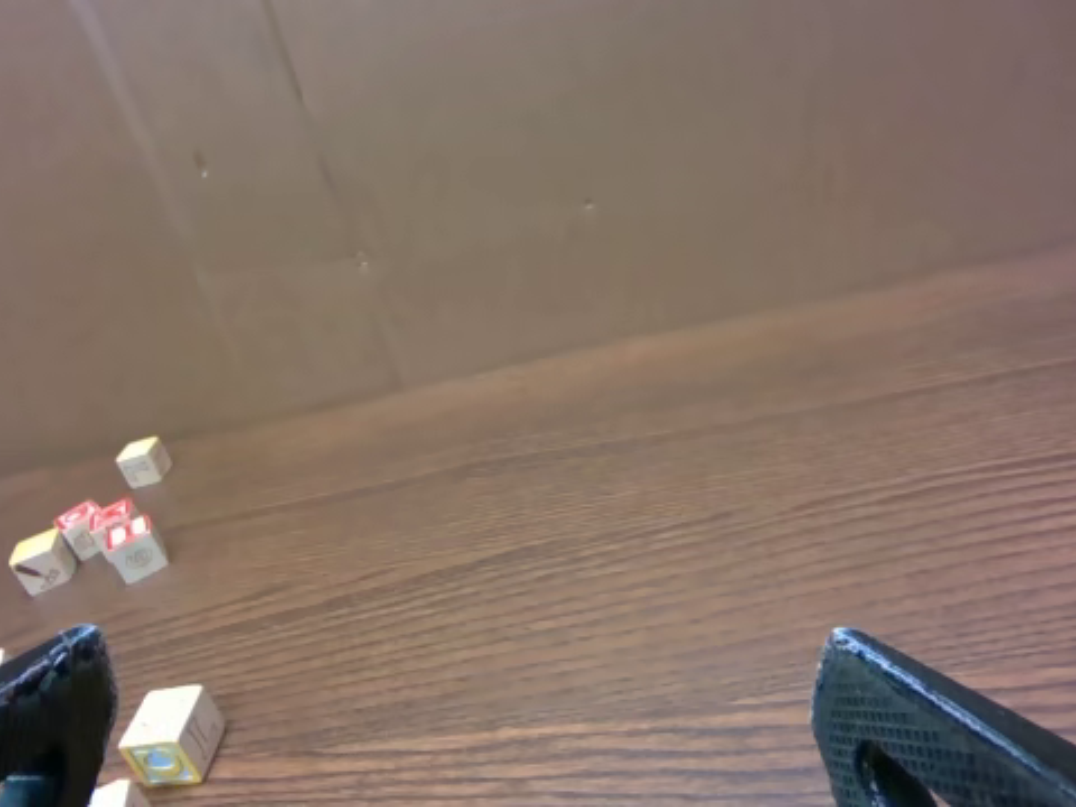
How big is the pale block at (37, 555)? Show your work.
True size: about 3.8 cm
Edge pixels: (27, 539), (57, 584)
Apparent size = sqrt((57 - 27)^2 + (584 - 539)^2) = 54 px
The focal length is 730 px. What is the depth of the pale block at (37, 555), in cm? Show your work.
Distance from the camera = focal length * true size / apparent size = 730 * 3.8 / 54 = 51.4 cm
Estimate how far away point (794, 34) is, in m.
0.498
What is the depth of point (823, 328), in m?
0.533
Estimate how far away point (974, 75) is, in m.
0.497
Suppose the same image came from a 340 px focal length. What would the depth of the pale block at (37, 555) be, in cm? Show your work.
Distance from the camera = focal length * true size / apparent size = 340 * 3.8 / 54 = 23.9 cm
